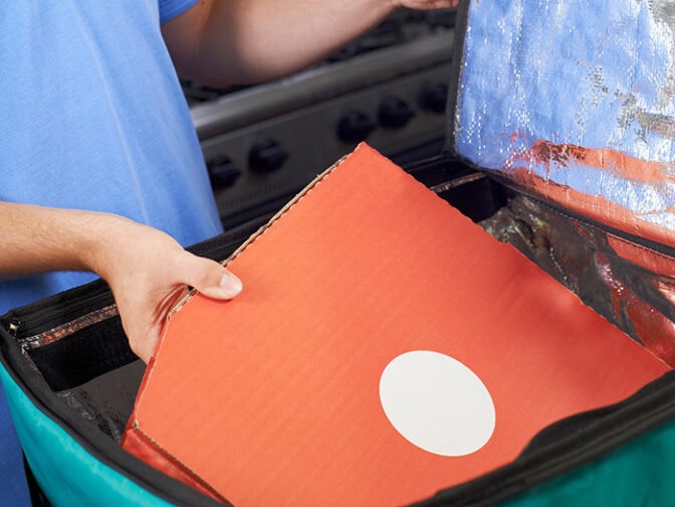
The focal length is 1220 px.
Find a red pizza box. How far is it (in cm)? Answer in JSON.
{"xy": [373, 354], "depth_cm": 79.8}
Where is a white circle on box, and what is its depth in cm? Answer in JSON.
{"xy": [437, 403], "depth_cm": 78.9}
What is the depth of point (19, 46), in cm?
97.2
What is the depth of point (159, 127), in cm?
110.7
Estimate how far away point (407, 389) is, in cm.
78.9
